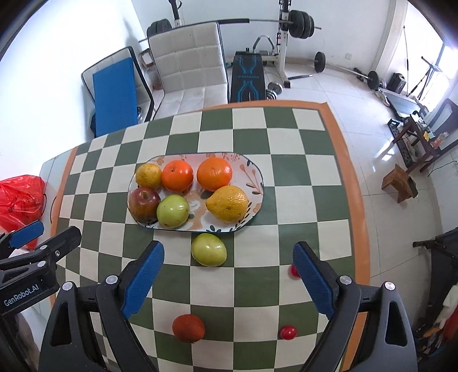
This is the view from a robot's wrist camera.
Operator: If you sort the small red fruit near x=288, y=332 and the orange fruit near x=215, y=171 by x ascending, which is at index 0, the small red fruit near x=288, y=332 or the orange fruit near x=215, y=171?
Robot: the orange fruit
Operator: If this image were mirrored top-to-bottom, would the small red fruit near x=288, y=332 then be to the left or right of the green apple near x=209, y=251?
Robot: right
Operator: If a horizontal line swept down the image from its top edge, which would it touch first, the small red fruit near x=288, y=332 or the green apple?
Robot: the green apple
